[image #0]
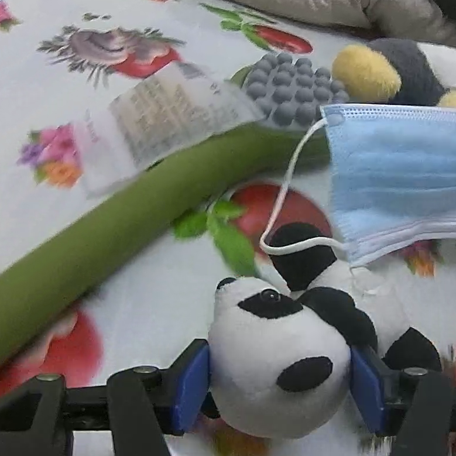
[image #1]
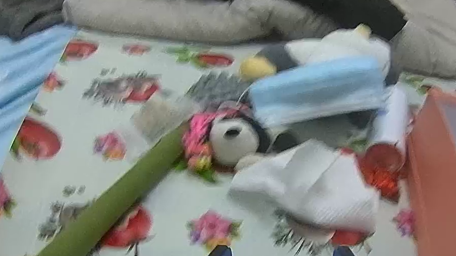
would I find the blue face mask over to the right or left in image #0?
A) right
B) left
A
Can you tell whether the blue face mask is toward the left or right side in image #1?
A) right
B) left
A
